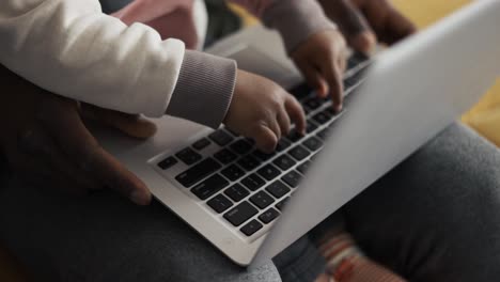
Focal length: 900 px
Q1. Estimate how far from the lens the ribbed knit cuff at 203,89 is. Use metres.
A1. 0.780 meters

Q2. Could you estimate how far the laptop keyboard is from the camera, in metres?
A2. 0.819 meters

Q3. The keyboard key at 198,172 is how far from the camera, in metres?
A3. 0.806 meters

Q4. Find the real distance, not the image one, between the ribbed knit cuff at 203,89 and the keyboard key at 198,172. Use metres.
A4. 0.078 meters

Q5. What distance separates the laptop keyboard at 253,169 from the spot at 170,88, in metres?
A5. 0.113 meters

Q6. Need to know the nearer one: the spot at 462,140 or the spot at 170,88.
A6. The spot at 170,88

